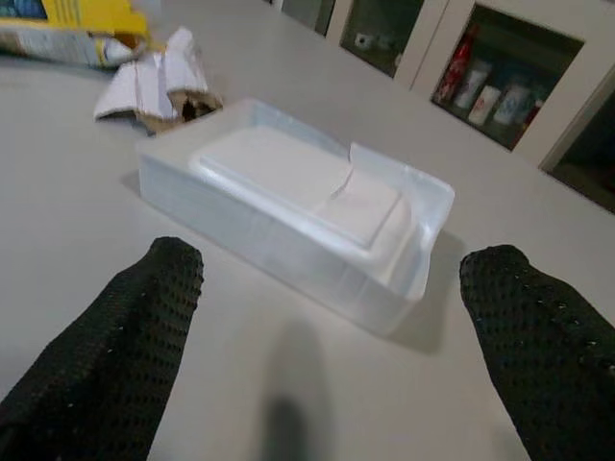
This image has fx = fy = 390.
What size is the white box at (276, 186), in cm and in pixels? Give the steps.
Physical size ≈ 15.1 cm
Edge pixels: (172, 131), (428, 267)
Apparent size = √((428 − 172)² + (267 − 131)²) = 290 px
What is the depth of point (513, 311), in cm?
7.8
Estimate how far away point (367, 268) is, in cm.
16.8
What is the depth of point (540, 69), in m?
0.854
